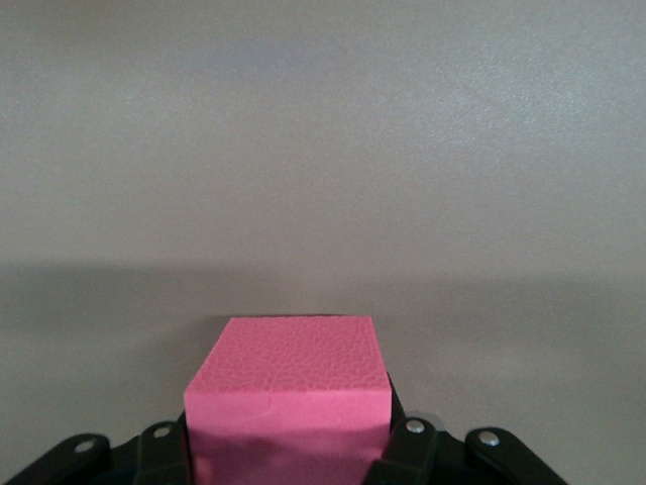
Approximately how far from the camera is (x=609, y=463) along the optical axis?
0.200m

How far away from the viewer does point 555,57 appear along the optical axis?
0.173 m

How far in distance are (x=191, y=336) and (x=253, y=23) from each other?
147 millimetres

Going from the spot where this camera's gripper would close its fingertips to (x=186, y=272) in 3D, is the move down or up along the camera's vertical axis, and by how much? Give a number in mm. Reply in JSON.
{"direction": "up", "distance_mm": 46}

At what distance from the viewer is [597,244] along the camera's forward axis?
0.602ft

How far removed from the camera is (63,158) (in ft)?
0.584

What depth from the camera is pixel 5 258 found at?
0.600 feet

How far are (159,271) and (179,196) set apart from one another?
0.121ft

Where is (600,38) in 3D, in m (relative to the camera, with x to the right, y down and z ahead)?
(0.122, -0.091, 0.172)

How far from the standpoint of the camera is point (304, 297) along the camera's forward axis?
18.7 centimetres

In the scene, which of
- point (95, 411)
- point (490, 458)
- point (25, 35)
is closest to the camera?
point (490, 458)

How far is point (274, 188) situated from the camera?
0.590 feet

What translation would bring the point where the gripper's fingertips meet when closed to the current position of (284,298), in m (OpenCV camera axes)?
(-0.009, -0.034, 0.023)

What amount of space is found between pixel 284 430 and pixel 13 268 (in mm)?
159

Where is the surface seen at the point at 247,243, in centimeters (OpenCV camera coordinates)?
(-3.6, -0.1, 18.3)

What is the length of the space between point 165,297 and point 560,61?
212 mm

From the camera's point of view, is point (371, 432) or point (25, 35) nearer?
point (371, 432)

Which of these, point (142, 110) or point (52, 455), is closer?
point (52, 455)

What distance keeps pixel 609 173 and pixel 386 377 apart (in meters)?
0.149

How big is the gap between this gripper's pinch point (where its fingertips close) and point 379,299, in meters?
0.055

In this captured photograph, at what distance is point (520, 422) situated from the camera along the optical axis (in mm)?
196

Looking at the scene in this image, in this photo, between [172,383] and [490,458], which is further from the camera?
[172,383]

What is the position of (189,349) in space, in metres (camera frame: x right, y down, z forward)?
(-0.067, 0.051, 0.191)

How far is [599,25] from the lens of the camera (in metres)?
0.172

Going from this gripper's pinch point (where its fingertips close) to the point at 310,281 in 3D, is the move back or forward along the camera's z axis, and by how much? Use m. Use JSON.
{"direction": "forward", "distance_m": 0.022}

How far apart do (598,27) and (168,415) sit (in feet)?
0.893

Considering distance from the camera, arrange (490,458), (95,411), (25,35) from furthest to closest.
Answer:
1. (95,411)
2. (25,35)
3. (490,458)
